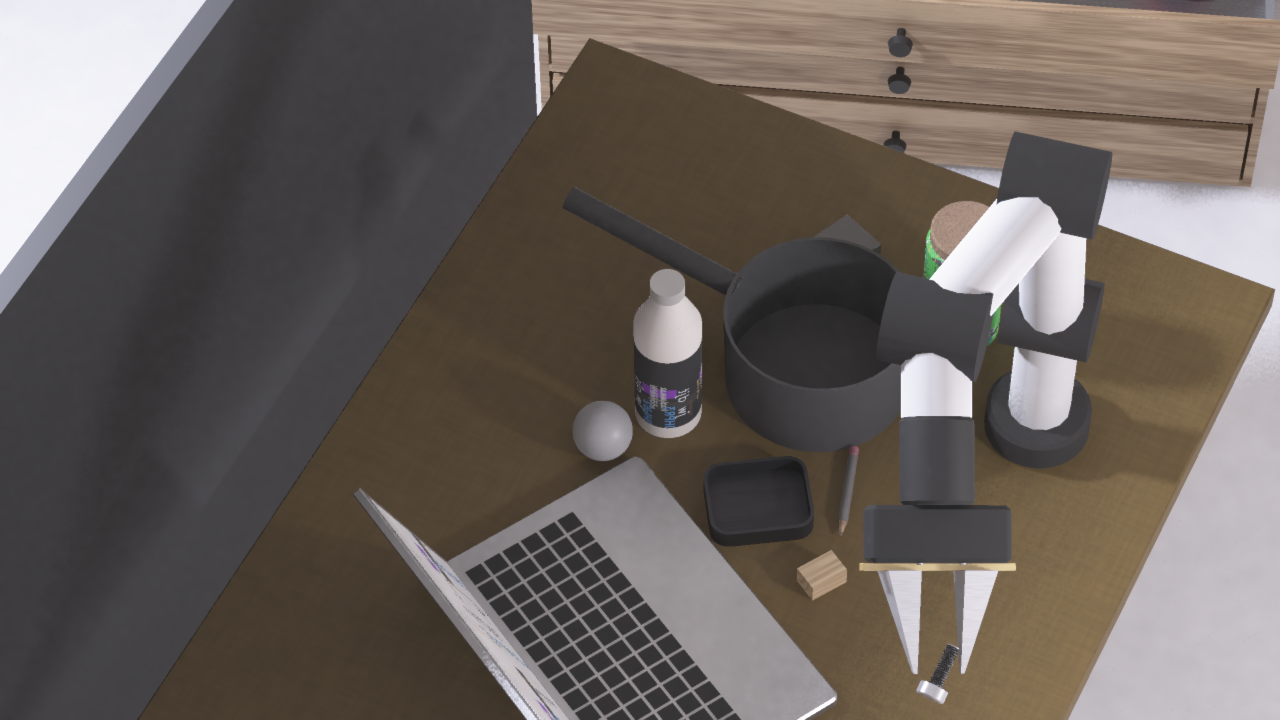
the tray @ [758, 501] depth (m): 3.27
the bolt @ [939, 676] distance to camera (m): 2.86
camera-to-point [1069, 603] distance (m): 3.21
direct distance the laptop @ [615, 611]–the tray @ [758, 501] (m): 0.17
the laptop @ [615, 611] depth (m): 3.19
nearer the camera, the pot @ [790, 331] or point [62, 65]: pot @ [790, 331]
